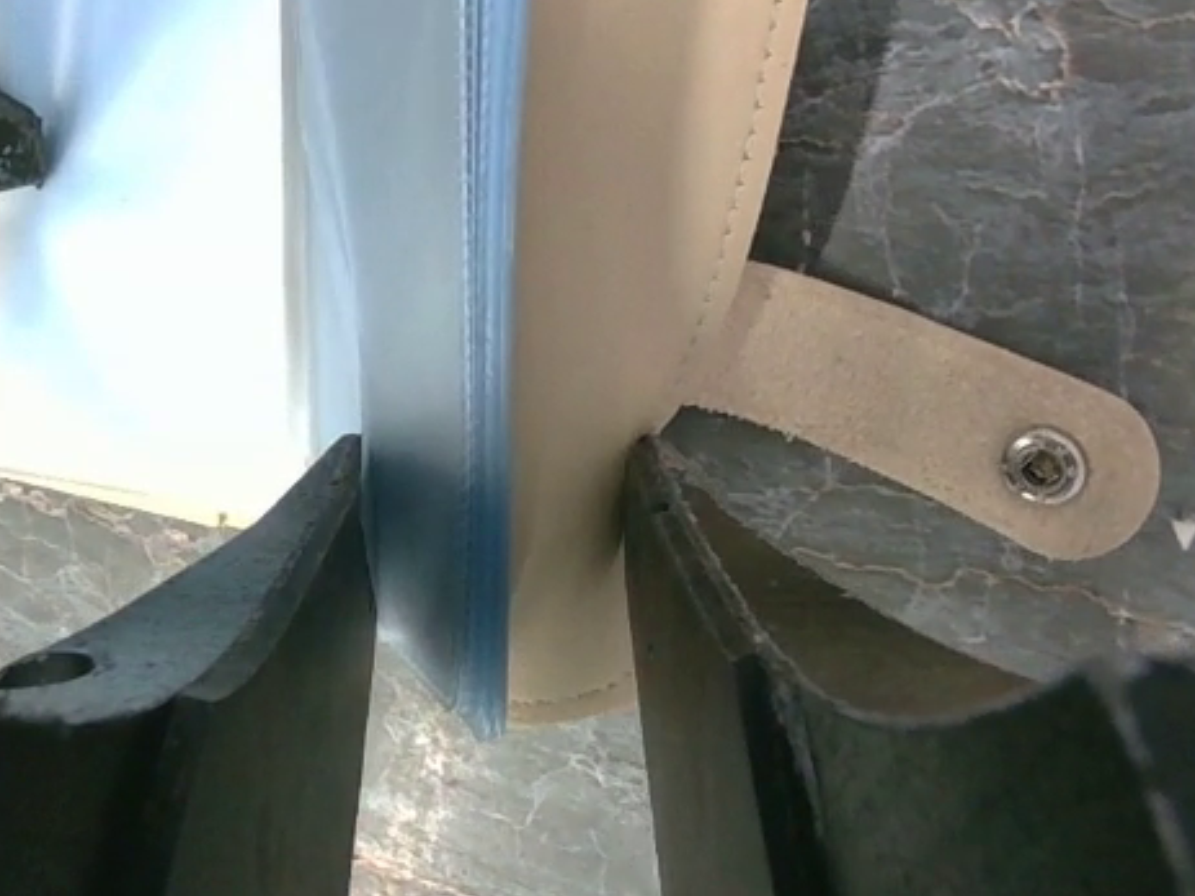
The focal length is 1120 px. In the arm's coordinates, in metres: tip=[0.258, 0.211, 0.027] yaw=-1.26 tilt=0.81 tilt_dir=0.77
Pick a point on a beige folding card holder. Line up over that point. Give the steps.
Beige folding card holder: pixel (662, 326)
Where the gripper would land: (503, 456)
Error right in the image ≈ 0.018 m
Error up in the image ≈ 0.018 m
Image right, in the arm's axes = (cos(yaw), sin(yaw)) = (cos(-1.26), sin(-1.26)) = (0.306, -0.952)
Image up, in the arm's axes = (-sin(yaw), cos(yaw)) = (0.952, 0.306)
Move = error right × image right + error up × image up = 0.018 × (0.306, -0.952) + 0.018 × (0.952, 0.306) = (0.023, -0.012) m
New position = tip + move = (0.258, 0.211) + (0.023, -0.012) = (0.281, 0.199) m
Distance to move = √(0.023² + (-0.012)²) = 0.026 m
Lined up before moving (within 0.02 m)? 0.026 ≥ 0.02, so no
